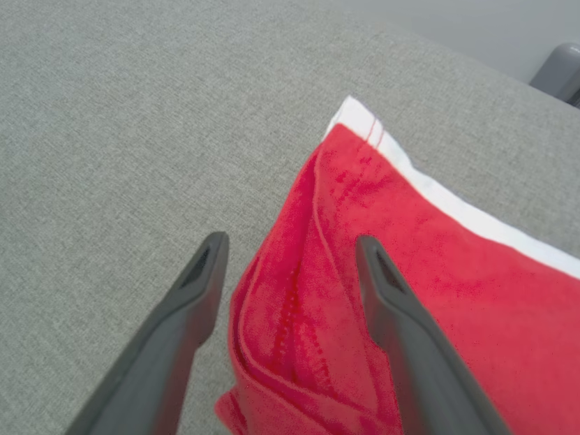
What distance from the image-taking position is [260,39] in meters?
0.25

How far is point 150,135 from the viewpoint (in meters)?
0.21

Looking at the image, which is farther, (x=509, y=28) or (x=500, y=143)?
(x=509, y=28)

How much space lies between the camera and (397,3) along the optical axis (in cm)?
50.9

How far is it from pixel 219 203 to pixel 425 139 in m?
0.13

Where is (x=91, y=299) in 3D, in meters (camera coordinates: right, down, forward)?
(-0.097, 0.040, 0.165)

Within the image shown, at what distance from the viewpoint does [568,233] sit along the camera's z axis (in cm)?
17.3

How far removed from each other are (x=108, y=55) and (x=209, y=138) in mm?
112

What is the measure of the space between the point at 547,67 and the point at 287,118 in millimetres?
431

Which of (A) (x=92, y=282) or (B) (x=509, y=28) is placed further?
(B) (x=509, y=28)

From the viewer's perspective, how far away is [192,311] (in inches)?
3.10

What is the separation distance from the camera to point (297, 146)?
0.656 ft

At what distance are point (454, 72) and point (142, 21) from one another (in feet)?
0.77

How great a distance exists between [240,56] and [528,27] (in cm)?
40.2

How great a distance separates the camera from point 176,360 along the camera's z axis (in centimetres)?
6.9

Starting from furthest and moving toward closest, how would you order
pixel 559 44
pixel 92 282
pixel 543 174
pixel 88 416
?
pixel 559 44
pixel 543 174
pixel 92 282
pixel 88 416

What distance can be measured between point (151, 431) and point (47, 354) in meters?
0.14

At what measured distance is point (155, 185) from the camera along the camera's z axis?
19.1cm

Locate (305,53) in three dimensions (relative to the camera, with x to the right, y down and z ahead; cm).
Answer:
(1.1, -11.5, 24.0)

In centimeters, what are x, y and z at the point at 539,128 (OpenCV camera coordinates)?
(15.9, -5.7, 21.2)

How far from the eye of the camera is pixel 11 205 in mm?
191

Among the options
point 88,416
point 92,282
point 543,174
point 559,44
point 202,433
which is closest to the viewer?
point 88,416

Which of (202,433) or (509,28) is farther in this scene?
(509,28)
